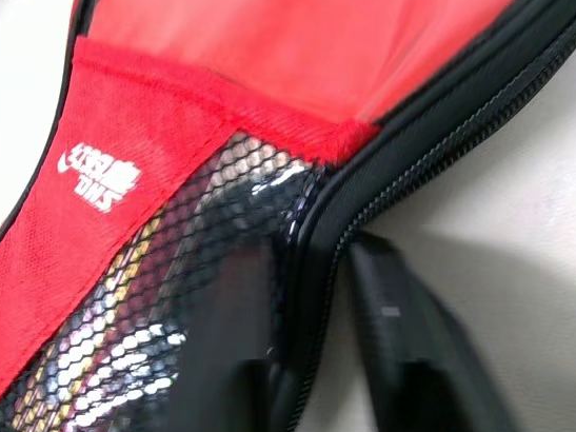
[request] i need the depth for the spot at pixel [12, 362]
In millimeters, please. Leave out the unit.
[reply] 118
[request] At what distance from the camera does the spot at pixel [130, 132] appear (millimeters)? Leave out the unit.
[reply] 122
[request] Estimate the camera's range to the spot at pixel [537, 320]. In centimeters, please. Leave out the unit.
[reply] 9.2
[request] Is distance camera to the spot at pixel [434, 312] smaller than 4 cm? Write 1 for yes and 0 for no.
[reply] 0
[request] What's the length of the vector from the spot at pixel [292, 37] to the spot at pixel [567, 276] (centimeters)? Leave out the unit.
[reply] 8.5
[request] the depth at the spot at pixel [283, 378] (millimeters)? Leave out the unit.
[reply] 93
